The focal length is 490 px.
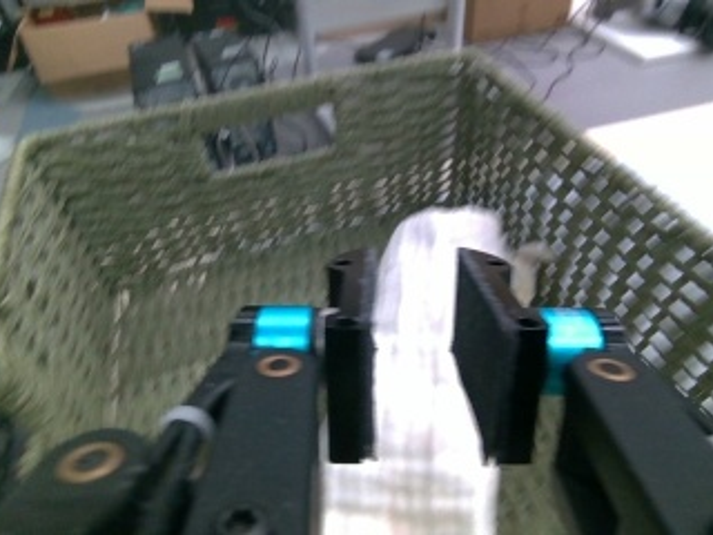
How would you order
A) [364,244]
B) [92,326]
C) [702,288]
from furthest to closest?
[364,244], [92,326], [702,288]

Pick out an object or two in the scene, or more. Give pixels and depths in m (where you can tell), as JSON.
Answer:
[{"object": "handle cut-out", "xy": [268, 134], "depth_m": 1.659}, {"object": "cloth", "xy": [420, 335]}]

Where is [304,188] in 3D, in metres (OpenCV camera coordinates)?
(-0.035, -0.053, 0.323)

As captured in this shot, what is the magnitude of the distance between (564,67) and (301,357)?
2.334 m

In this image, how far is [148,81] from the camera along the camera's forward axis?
134.3 cm

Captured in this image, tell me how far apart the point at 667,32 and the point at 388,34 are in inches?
49.94

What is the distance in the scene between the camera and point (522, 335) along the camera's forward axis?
75mm

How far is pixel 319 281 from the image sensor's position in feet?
1.047

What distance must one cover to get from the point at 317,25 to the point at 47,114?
49.79 inches

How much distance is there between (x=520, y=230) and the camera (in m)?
0.280

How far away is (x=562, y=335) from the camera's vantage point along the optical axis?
0.077 metres

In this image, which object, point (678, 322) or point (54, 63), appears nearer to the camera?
point (678, 322)

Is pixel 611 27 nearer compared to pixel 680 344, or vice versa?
pixel 680 344

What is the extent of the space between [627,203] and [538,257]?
0.070 metres

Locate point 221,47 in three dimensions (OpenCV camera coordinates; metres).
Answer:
(-0.426, -0.696, 1.538)

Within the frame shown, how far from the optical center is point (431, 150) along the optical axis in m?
0.331

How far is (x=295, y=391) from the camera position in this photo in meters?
0.065

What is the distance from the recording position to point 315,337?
0.261ft
